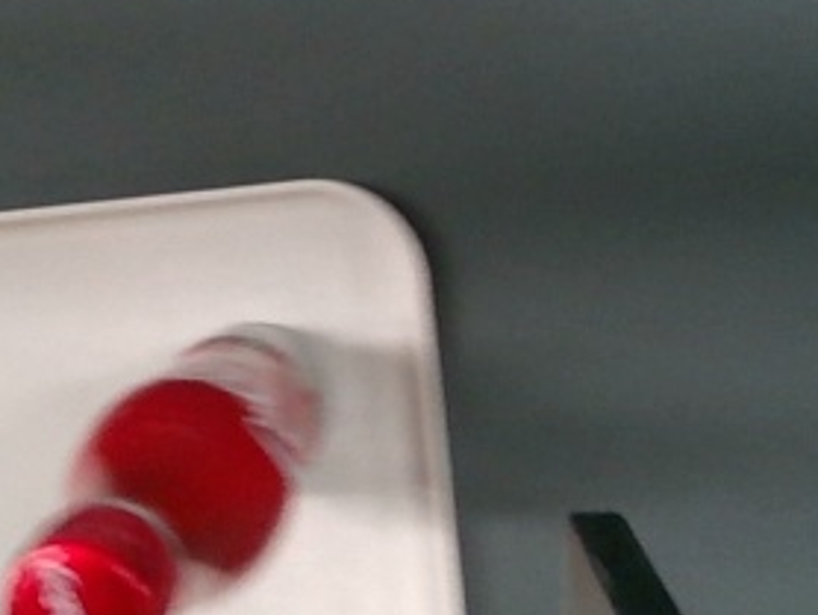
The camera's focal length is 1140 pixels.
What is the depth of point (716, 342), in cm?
35.8
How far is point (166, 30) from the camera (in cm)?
38.0
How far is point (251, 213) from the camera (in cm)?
37.3
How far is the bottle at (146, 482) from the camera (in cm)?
24.5
